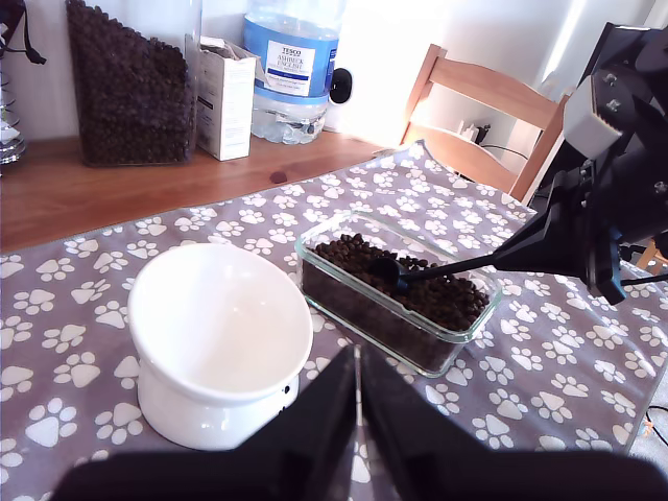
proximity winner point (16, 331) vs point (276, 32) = Point (16, 331).
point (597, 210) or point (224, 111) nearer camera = Point (597, 210).
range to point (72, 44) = 52.7 cm.
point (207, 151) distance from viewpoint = 71.3 cm.
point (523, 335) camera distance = 49.1 cm.
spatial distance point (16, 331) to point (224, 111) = 39.9 cm.
